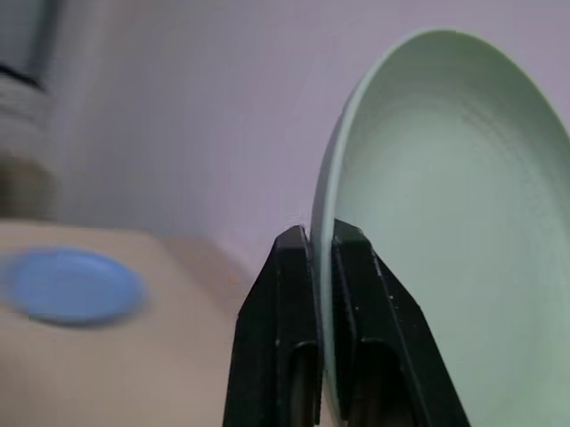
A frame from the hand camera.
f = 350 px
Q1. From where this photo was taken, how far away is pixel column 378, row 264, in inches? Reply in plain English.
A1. From the lens, pixel column 378, row 264 is about 2.8 in away.

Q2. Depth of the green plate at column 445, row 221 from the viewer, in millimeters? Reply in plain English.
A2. Relative to the camera, the green plate at column 445, row 221 sits at a depth of 140 mm.

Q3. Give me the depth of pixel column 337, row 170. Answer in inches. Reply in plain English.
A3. Relative to the camera, pixel column 337, row 170 sits at a depth of 3.2 in.

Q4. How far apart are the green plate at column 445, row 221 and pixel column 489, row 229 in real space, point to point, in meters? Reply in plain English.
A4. The distance of the green plate at column 445, row 221 from pixel column 489, row 229 is about 0.031 m.

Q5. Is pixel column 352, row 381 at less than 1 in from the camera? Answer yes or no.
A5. no

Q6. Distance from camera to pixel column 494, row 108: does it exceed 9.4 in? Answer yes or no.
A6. no

